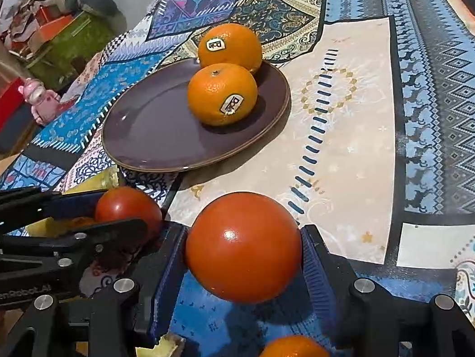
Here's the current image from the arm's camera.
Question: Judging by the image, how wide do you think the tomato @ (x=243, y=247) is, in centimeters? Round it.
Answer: Approx. 5 cm

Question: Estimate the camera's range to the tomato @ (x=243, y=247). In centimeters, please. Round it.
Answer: Approx. 10 cm

